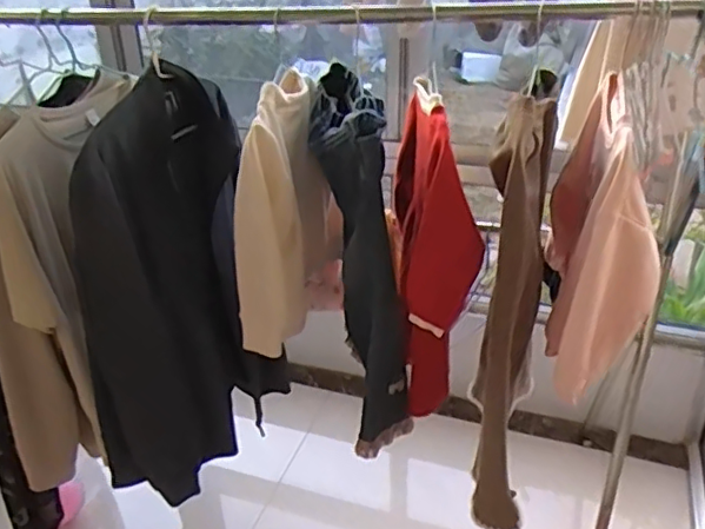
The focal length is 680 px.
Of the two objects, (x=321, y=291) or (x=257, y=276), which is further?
(x=321, y=291)

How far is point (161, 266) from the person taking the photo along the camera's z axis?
1209 millimetres

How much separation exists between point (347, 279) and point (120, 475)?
61.6cm

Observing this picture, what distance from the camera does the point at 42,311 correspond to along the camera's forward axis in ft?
3.922

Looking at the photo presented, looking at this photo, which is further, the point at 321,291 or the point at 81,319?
the point at 321,291

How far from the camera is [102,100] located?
1.266 m

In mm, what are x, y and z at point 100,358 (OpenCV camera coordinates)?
(-465, 174, 1235)

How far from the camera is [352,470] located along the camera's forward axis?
2.156 metres

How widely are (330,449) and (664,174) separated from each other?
123.2 cm

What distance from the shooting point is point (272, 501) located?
6.474 ft

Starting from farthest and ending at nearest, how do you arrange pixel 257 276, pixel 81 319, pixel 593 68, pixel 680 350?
pixel 680 350 → pixel 593 68 → pixel 81 319 → pixel 257 276

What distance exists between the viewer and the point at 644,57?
0.929m

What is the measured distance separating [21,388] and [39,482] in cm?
22.6

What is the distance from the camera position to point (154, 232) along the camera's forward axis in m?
1.170

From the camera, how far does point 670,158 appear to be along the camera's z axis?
4.366ft

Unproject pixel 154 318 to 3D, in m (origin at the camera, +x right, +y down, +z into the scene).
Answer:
(-0.365, 0.100, 1.238)

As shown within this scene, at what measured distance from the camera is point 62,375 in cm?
134.9

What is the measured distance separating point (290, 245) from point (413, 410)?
36.1 centimetres

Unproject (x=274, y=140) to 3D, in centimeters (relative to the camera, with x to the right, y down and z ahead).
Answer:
(-11.4, -18.1, 98.7)

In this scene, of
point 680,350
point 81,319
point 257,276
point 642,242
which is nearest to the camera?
point 642,242

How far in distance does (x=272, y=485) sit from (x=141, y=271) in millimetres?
1015

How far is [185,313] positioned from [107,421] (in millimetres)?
258

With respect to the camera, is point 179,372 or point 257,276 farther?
point 179,372
